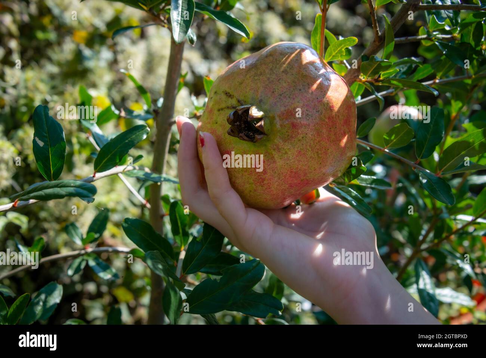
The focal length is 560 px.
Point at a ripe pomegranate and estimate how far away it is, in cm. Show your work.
Pixel: (281, 124)
Endpoints: (280, 42), (281, 207)
Apparent size = √((281 - 280)² + (207 - 42)²) = 165 px
Actual size ≈ 10.6 cm
Distance = focal length × actual size / apparent size = 560 × 10.6 / 165 = 36.0 cm
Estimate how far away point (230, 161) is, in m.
0.361
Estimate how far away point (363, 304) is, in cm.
37.3
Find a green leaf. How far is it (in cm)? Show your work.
Pixel: (57, 190)
Endpoints: (10, 196), (95, 187)
Apparent size = √((95 - 10)² + (196 - 187)²) = 85 px
Actual size ≈ 5.5 cm
Distance = focal length × actual size / apparent size = 560 × 5.5 / 85 = 36.2 cm
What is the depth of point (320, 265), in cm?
37.6
